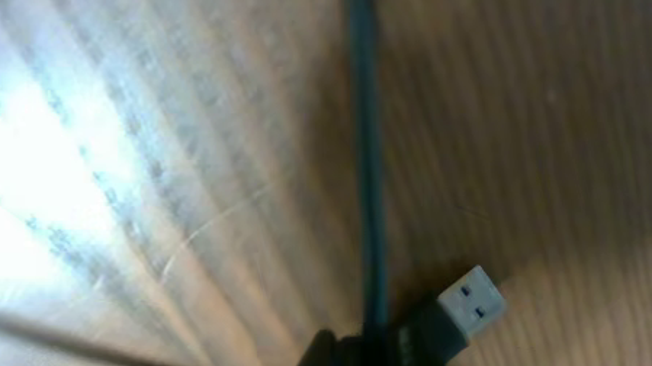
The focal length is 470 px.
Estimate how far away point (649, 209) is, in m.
0.117
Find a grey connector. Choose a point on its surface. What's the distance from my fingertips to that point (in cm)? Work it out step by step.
Where the fingertips would meet: at (349, 357), depth ≈ 9.5 cm
Grey connector: at (471, 299), depth ≈ 11.3 cm
Ahead = object depth − fingertip depth = 11.3 − 9.5 = 1.8 cm
Right of the fingertips ≈ 2.9 cm
Down from the fingertips ≈ -0.7 cm
Straight-line distance = √(ahead² + right² + down²) = √(1.8² + 2.9² + (-0.7)²) = 3.5 cm
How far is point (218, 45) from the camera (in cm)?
8.5
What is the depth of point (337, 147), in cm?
9.6
